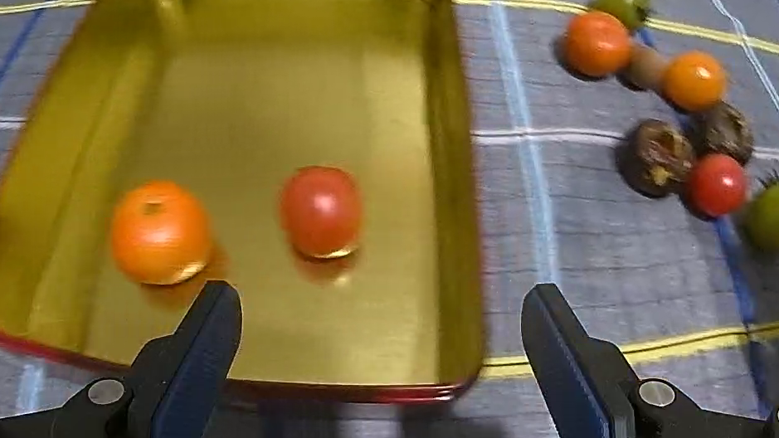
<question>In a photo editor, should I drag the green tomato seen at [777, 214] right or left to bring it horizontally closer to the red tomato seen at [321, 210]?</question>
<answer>left</answer>
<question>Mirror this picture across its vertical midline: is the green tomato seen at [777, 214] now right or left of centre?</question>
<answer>left</answer>
